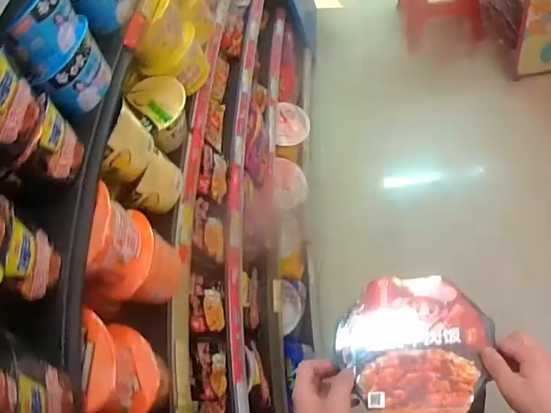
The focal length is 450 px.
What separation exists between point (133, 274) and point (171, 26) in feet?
1.54

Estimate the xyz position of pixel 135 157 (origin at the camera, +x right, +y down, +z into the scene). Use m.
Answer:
(-0.244, -0.075, 0.736)

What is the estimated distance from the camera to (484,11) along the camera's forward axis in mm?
1521

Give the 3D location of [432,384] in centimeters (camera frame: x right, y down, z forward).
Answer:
(14.6, 18.4, 40.7)

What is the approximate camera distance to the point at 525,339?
0.42m

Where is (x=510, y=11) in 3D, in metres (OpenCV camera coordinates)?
(0.825, -0.728, 1.353)

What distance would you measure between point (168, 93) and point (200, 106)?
0.10m

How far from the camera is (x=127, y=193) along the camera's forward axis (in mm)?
750

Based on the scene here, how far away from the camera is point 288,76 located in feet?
5.51

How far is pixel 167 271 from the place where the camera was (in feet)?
2.42

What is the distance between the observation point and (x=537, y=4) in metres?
1.19

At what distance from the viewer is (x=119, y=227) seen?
2.036ft

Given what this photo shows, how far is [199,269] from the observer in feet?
3.07

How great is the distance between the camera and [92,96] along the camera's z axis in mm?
633

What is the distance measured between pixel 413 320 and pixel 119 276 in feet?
1.44

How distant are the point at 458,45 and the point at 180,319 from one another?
5.035ft
